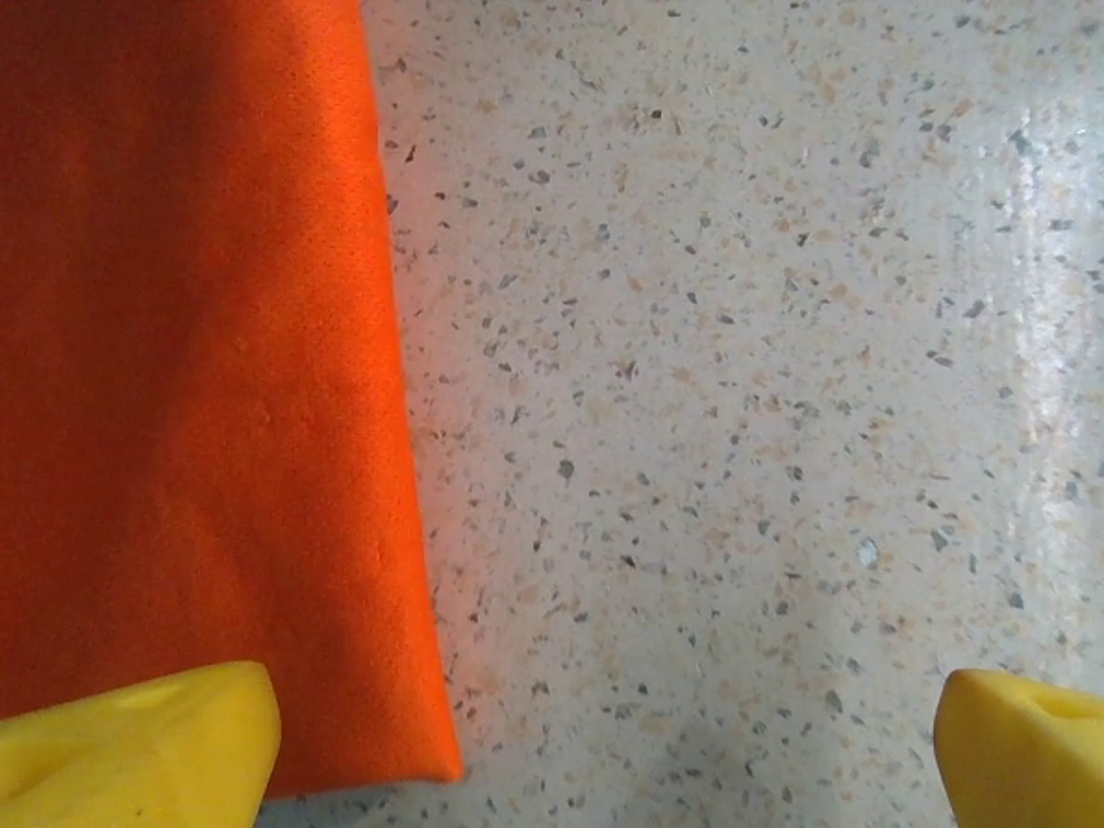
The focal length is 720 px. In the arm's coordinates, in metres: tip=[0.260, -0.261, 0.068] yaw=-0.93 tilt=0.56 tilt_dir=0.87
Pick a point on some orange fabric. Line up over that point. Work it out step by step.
Orange fabric: at (208, 486)
Where the gripper would land: (643, 631)
Gap right in the picture ~ -0.083 m
Gap up in the picture ~ 0.029 m
Picture right, in the arm's axes = (cos(yaw), sin(yaw)) = (cos(-0.93), sin(-0.93)) = (0.598, -0.802)
Picture up, in the arm's axes = (-sin(yaw), cos(yaw)) = (0.802, 0.598)
Move = gap right * picture right + gap up * picture up = -0.083 * (0.598, -0.802) + 0.029 * (0.802, 0.598) = (-0.026, 0.084) m
Target = tip + move = (0.260, -0.261) + (-0.026, 0.084) = (0.234, -0.177) m
Length of the move = sqrt((-0.026)**2 + 0.084**2) = 0.088 m
Lined up before moving (within 0.02 m)? 0.088 >= 0.02, so no
